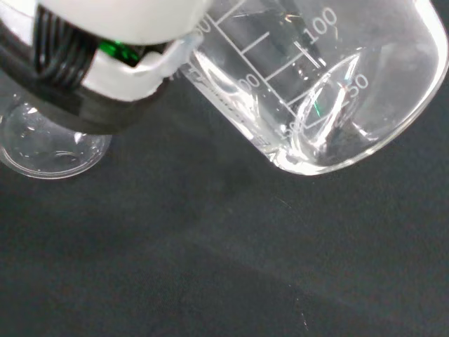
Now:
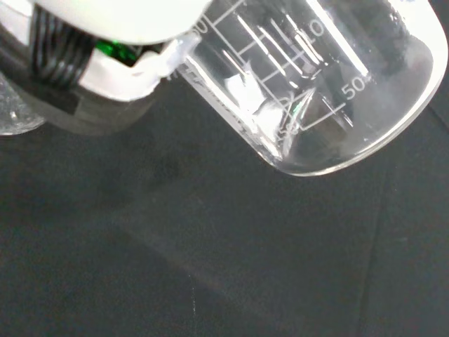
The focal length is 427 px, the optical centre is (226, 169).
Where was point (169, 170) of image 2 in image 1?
[240, 177]
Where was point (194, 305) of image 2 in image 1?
[304, 318]
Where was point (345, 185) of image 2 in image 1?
out of view
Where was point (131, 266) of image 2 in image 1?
[219, 284]
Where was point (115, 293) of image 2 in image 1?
[207, 316]
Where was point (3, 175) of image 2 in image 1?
[71, 214]
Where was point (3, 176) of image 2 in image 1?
[72, 215]
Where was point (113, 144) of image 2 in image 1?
[175, 164]
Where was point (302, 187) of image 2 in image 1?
[410, 164]
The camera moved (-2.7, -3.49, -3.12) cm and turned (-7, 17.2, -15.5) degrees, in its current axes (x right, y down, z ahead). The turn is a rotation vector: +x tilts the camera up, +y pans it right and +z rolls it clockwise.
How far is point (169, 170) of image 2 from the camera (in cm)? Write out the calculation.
Same point in image 1: (240, 177)
Lens distortion: small
Without the rotation = (240, 177) rotated by (7, -17.2, 15.5) degrees = (115, 110)
Shift in y = 110 - 170 = -60 px
Pixels from centre = 110 - 169 = -59 px
Depth = (focal length · move down - pixels from centre · move ahead) / shift = (427 · (-3.49) - (-59) · (-3.12)) / (-60) = (-1490.23 - 184.08) / (-60) = -1674.31 / (-60) = 27.9 cm
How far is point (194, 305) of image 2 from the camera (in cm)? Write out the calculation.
Same point in image 1: (304, 318)
Lens distortion: small
Without the rotation = (304, 318) rotated by (7, -17.2, 15.5) degrees = (141, 260)
Shift in x = 141 - 194 = -53 px
Pixels from centre = 141 - 226 = -85 px
Depth = (focal length · move right - pixels from centre · move ahead) / shift = (427 · (-2.7) - (-85) · (-3.12)) / (-53) = (-1152.9 - 265.2) / (-53) = -1418.1 / (-53) = 26.8 cm
